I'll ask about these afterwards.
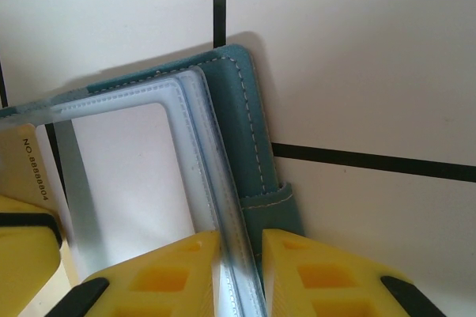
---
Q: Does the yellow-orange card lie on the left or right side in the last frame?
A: Left
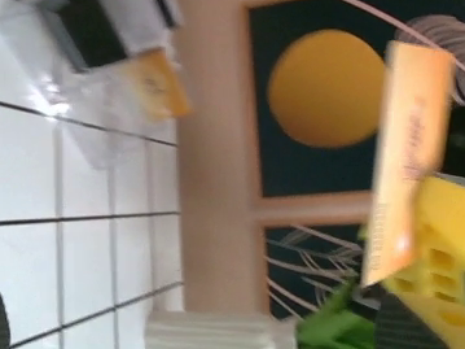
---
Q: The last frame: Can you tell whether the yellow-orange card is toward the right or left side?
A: Right
